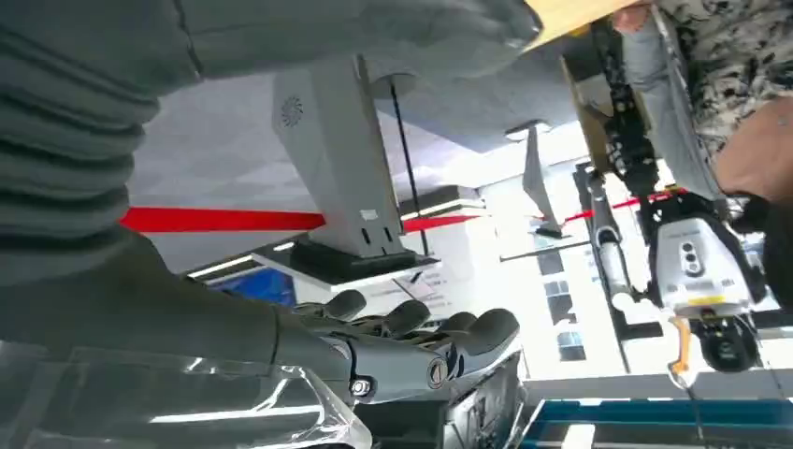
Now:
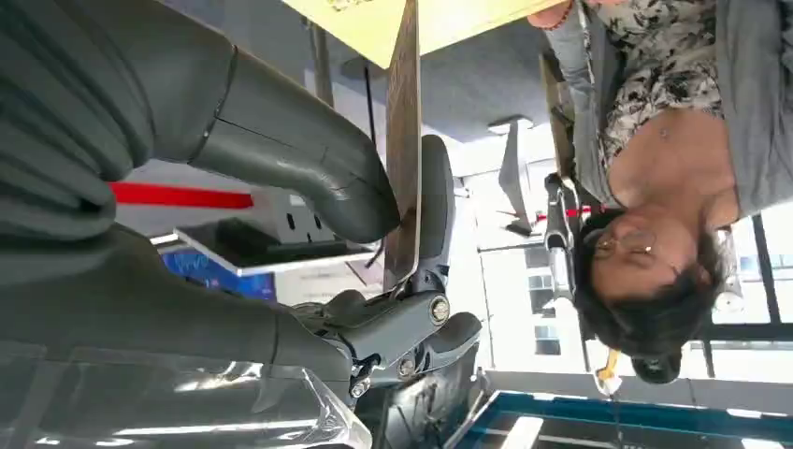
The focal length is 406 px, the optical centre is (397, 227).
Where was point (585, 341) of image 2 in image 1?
[622, 342]
